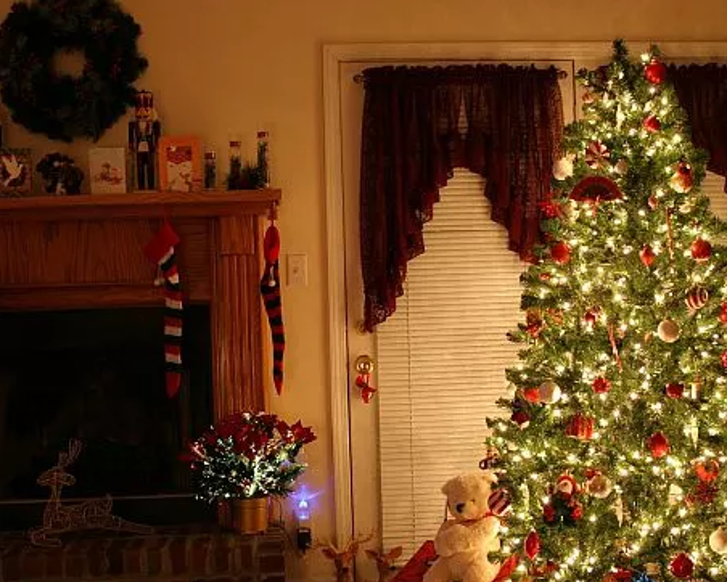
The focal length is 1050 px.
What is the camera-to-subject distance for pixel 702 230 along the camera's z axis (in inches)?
147

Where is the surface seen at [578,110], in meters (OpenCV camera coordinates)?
(1.00, -0.84, 4.86)

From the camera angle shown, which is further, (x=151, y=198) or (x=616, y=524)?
(x=151, y=198)

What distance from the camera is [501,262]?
4.85 meters

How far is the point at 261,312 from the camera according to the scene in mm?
4634

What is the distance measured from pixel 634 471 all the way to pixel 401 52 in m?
2.20

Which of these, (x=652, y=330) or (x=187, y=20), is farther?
(x=187, y=20)

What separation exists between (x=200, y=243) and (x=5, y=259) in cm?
85

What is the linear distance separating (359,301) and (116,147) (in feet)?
4.24

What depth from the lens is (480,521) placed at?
392 centimetres

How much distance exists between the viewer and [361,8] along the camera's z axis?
4806 millimetres

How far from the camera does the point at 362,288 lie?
4804mm

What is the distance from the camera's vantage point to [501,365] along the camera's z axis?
4852 millimetres

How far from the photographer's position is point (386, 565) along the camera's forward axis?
4.58m

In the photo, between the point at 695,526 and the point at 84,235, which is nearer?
the point at 695,526

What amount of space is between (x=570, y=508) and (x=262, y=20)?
2.58 m

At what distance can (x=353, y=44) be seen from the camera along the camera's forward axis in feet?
15.7

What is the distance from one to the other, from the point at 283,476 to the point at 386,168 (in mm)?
1456

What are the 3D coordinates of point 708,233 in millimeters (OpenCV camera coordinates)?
(1240, -205, 3752)

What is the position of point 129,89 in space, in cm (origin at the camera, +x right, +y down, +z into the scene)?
(-105, -90, 473)

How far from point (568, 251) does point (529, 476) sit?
0.83 m
